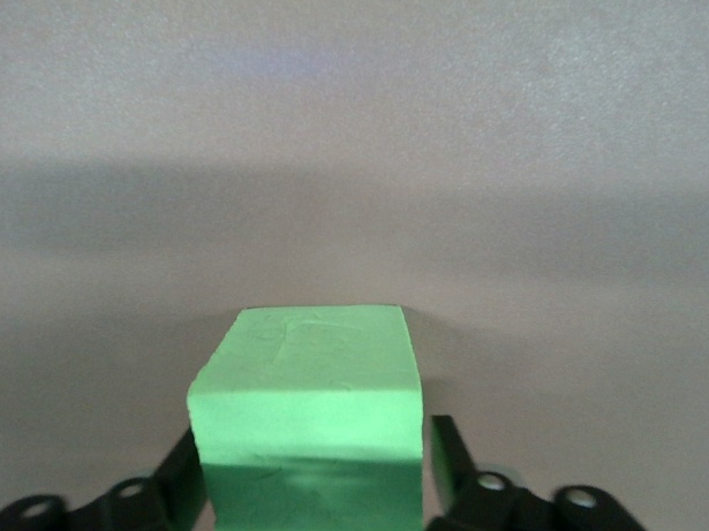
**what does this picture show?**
it's a close view of a green block between the black fingers of a gripper, against a plain grey surface.

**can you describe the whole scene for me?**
a bright green block sits between two black gripper fingers at the bottom of the view. the surface behind it is plain and greyish, with soft bands of shadow across it. nothing else is lying around.

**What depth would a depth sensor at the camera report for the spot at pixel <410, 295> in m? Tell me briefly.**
Depth: 0.168 meters.

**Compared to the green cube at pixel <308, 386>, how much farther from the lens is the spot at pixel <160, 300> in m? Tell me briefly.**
Roughly 0.056 meters farther from the camera.

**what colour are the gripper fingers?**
black

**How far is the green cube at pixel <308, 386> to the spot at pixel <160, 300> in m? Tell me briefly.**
About 0.086 meters.

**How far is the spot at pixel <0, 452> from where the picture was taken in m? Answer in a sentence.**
It's about 0.193 meters away.

